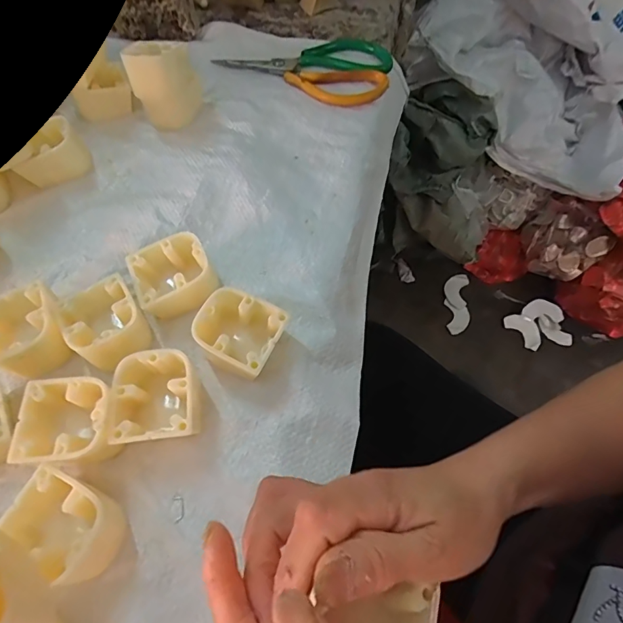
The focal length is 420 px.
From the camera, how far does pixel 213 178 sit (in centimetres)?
37.8

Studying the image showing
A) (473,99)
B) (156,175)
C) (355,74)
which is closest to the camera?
(156,175)

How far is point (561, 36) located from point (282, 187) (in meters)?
0.91

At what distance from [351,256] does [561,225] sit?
0.87 metres

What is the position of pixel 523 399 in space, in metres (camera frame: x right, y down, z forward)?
(0.510, 0.211, 1.021)

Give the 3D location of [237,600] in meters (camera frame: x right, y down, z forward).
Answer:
(-0.030, 0.117, 0.173)

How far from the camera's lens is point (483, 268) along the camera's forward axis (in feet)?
3.85

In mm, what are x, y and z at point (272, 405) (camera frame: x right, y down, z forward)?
(-27, 65, 290)

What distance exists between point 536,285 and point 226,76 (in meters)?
0.98

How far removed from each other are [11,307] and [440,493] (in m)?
0.31

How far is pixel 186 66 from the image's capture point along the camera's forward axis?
41.7 cm

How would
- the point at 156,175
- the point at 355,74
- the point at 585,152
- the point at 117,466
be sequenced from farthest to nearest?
the point at 585,152, the point at 355,74, the point at 156,175, the point at 117,466

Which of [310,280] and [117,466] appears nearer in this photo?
[117,466]

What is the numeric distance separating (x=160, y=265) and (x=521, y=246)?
41.56 inches

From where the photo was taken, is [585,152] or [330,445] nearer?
[330,445]

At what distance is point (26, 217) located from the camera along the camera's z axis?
0.38m

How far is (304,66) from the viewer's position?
462mm

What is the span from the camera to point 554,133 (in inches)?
37.98

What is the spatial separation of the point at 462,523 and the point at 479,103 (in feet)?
2.85

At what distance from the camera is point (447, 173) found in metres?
0.96

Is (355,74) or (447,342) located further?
(447,342)

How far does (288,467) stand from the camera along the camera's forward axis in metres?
0.27

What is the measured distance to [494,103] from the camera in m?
0.85
